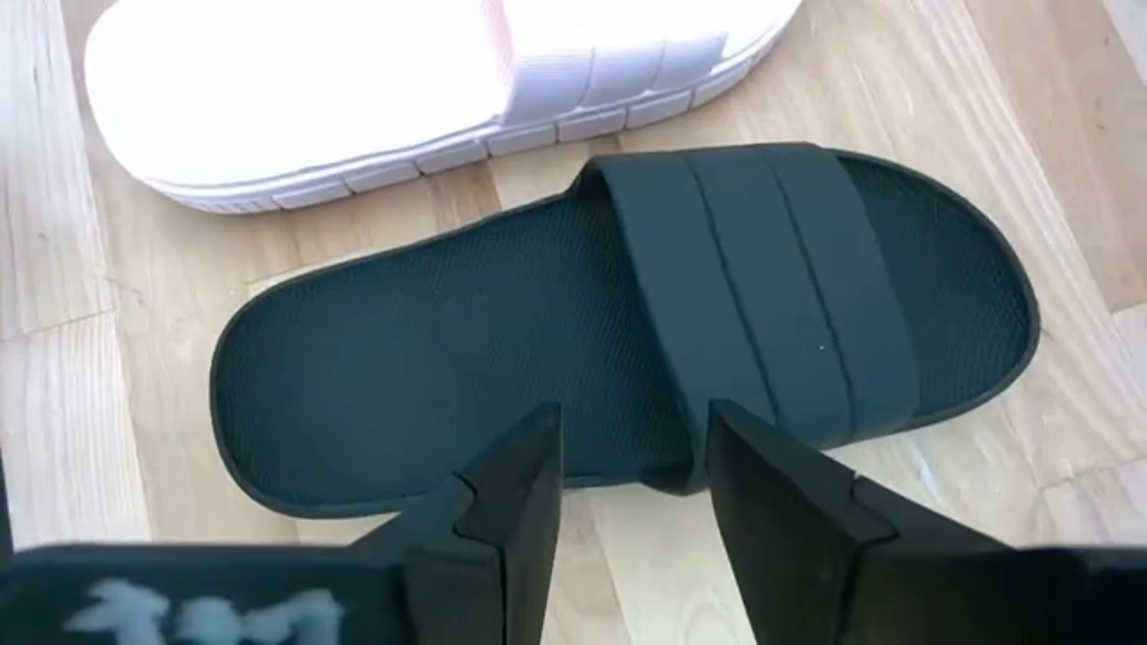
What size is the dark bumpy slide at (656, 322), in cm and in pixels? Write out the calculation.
True size ~ 23.9 cm
Edges: (215, 355), (1032, 295)
Size in pixels = sqrt((1032 - 215)**2 + (355 - 295)**2) = 819 px
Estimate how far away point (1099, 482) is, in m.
0.187
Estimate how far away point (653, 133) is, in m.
0.209
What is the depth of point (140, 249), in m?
0.205
